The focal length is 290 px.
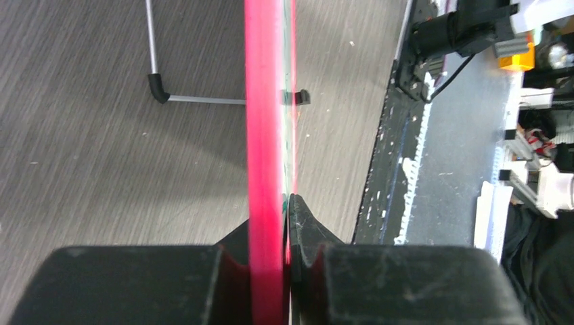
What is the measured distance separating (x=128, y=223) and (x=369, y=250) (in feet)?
0.860

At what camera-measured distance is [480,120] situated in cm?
68.6

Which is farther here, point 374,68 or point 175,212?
point 374,68

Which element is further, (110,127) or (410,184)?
(410,184)

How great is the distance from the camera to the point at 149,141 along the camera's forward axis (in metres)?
0.258

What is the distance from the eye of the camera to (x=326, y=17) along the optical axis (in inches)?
15.17

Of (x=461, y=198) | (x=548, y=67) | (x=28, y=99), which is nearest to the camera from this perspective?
(x=28, y=99)

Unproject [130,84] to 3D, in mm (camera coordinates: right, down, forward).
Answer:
(-134, -68, 248)

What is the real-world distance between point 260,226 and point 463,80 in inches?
28.06

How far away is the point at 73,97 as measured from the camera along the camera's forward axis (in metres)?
0.225

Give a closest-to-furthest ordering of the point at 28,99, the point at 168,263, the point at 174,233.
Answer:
the point at 168,263 → the point at 28,99 → the point at 174,233

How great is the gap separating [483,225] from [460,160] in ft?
0.626

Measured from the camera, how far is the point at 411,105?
0.508 m

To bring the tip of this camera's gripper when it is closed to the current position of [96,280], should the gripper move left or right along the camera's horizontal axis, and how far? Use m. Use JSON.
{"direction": "left", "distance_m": 0.019}

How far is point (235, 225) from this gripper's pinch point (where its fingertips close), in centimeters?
17.5

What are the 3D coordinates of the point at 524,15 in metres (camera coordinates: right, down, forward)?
(0.303, -0.190, 0.369)

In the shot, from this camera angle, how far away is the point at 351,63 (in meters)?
0.416

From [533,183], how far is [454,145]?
0.551m

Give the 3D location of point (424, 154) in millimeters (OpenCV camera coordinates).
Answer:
(253, -18, 534)

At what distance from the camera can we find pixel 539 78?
9.549 feet

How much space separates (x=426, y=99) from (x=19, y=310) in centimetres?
58.6

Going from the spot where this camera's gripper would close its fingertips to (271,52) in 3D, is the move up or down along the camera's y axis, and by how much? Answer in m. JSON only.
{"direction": "up", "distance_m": 0.042}

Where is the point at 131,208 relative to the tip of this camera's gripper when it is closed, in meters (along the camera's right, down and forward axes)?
(-0.131, 0.021, 0.101)

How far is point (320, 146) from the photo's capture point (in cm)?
38.2

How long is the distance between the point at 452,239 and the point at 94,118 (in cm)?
65.3

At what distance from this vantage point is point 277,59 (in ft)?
0.212

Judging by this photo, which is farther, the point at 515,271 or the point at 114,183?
the point at 515,271
